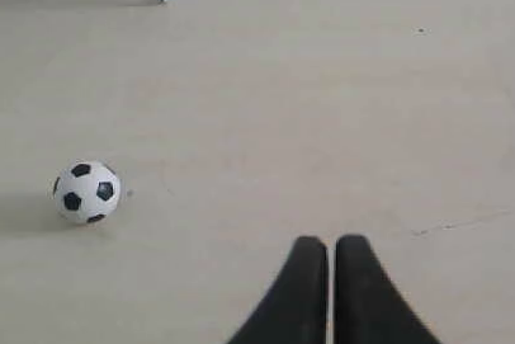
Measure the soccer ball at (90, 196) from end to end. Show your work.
True size ≈ 3.4 cm
Edges: (64, 170), (108, 214)
Apparent size = √((108 − 64)² + (214 − 170)²) = 62 px
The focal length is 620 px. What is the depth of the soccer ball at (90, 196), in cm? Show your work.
Depth = focal length × true size ÷ apparent size = 620 × 3.4 ÷ 62 = 34.0 cm
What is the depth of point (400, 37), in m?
0.512
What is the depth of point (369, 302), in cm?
9.0
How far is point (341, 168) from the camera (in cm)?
38.9
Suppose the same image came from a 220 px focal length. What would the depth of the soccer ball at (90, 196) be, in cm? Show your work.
Depth = focal length × true size ÷ apparent size = 220 × 3.4 ÷ 62 = 12.1 cm
